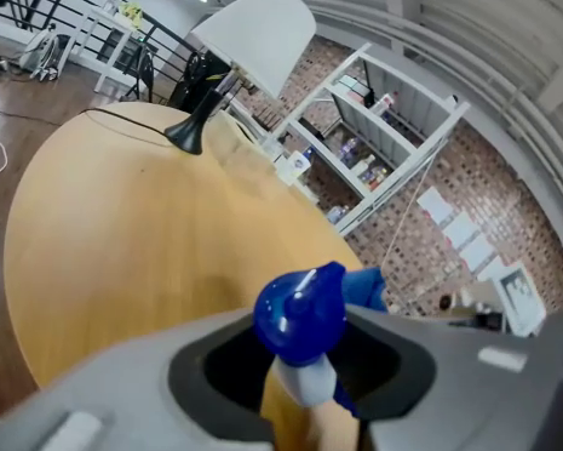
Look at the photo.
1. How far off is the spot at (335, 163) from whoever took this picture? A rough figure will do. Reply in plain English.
The camera is separated from the spot at (335, 163) by 46 in.
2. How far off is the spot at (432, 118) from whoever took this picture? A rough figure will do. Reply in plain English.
The camera is separated from the spot at (432, 118) by 39 in.
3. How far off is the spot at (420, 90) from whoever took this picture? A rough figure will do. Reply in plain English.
The camera is separated from the spot at (420, 90) by 33 in.
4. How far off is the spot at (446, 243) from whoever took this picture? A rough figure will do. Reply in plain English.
The camera is separated from the spot at (446, 243) by 49 in.
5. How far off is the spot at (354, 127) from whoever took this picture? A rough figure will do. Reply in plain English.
The camera is separated from the spot at (354, 127) by 64 in.
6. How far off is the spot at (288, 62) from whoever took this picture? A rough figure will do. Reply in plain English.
The camera is separated from the spot at (288, 62) by 11 in.
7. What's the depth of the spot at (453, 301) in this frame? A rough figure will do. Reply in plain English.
The spot at (453, 301) appears at a camera distance of 5 in.
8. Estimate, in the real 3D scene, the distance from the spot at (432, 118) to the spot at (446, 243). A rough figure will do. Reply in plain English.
The spot at (446, 243) lies at a distance from the spot at (432, 118) of about 42 in.
